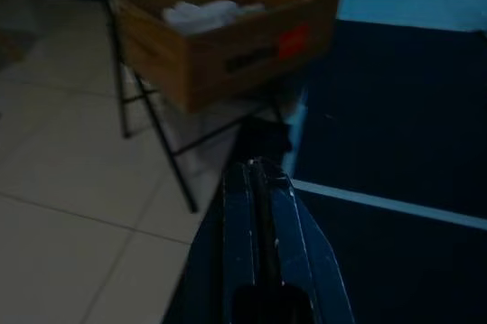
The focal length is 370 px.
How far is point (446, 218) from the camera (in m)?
0.976
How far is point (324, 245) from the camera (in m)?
0.073
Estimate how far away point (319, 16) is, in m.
0.830
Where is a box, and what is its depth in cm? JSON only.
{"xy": [226, 29], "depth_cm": 67.7}
